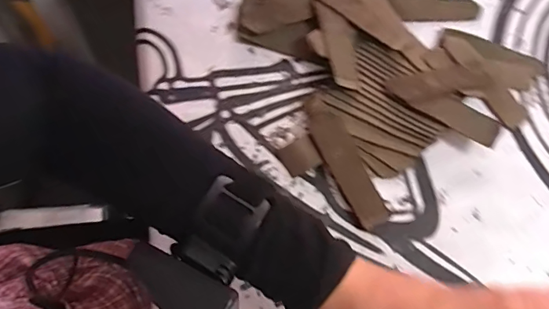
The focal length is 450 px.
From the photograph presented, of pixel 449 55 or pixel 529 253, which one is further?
pixel 449 55

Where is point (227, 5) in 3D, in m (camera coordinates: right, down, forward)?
(-0.044, -0.142, 0.432)

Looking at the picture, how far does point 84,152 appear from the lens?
0.302 meters

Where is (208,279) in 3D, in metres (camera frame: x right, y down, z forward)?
(-0.037, 0.071, 0.256)

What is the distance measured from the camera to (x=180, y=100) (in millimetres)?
387

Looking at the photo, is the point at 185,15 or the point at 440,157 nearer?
the point at 440,157

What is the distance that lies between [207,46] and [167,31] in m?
0.043

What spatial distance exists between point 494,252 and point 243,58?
264mm

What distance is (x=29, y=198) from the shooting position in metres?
0.306

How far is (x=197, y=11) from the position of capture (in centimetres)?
42.9

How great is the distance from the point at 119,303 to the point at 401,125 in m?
0.309

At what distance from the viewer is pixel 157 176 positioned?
1.066ft

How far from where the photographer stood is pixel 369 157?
376mm

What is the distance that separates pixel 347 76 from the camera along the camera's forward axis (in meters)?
0.391

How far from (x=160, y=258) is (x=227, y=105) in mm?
162

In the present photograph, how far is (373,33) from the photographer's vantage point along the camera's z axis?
40.8 centimetres

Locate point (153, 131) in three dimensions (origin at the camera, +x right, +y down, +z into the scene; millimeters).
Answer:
(-81, -15, 306)

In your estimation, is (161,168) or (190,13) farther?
(190,13)

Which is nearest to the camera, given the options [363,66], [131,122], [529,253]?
[131,122]

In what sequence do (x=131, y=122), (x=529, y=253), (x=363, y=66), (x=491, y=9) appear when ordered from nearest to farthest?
(x=131, y=122)
(x=529, y=253)
(x=363, y=66)
(x=491, y=9)

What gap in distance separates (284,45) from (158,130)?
0.524ft

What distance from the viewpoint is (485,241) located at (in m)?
0.356

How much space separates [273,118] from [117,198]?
142 mm
